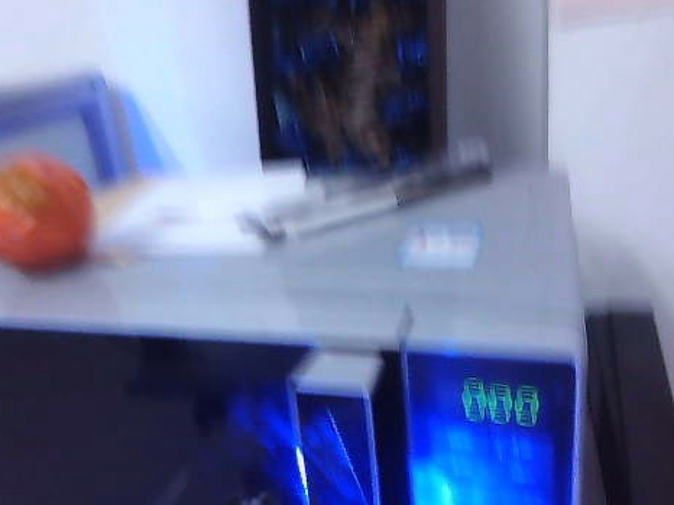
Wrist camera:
viewer distance to the orange seen at (29, 209) (cm) = 40.9
viewer distance to the microwave door seen at (87, 447) (cm) = 39.7
viewer distance to the spot at (180, 233) (cm) = 48.9
